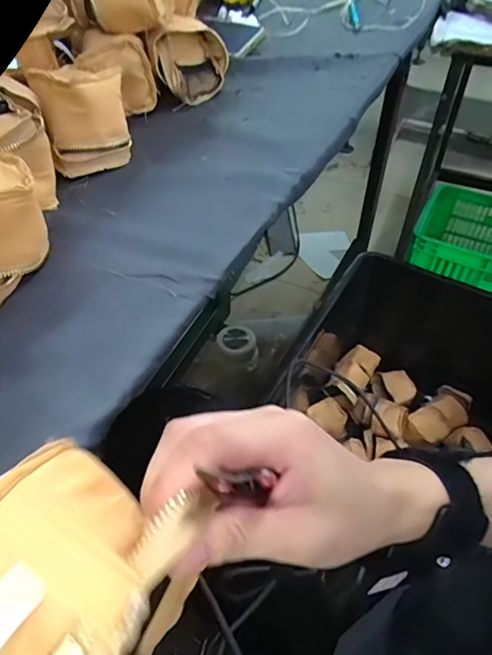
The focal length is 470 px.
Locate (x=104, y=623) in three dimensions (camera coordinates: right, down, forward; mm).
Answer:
(-45, 94, 150)

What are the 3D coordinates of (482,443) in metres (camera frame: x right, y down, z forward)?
(0.496, 0.245, 0.996)

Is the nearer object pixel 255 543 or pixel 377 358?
pixel 255 543

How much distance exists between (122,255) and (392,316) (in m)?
0.99

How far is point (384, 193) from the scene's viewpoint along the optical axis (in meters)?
1.54

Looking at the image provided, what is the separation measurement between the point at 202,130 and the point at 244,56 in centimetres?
18.1

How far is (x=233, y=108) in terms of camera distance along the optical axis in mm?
522

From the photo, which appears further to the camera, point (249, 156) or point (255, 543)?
point (249, 156)

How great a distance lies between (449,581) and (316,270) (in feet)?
4.46

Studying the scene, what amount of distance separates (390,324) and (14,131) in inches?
42.43

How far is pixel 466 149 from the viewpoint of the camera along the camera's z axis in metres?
2.01

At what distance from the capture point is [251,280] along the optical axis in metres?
1.52

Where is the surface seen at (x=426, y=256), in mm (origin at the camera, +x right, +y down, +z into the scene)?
(392, -155, 1030)

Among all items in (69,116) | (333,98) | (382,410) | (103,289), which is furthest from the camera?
(382,410)

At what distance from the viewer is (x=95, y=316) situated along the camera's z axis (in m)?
0.31

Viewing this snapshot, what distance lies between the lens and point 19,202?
0.31 meters

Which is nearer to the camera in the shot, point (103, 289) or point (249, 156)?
point (103, 289)

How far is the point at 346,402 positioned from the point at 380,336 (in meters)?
0.32

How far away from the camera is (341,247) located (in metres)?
1.56

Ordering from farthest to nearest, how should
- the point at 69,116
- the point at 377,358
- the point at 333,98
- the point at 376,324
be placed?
the point at 376,324
the point at 377,358
the point at 333,98
the point at 69,116

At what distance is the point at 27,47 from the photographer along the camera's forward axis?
0.43 m

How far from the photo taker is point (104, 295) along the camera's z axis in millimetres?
325

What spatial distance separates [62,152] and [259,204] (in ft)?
0.63
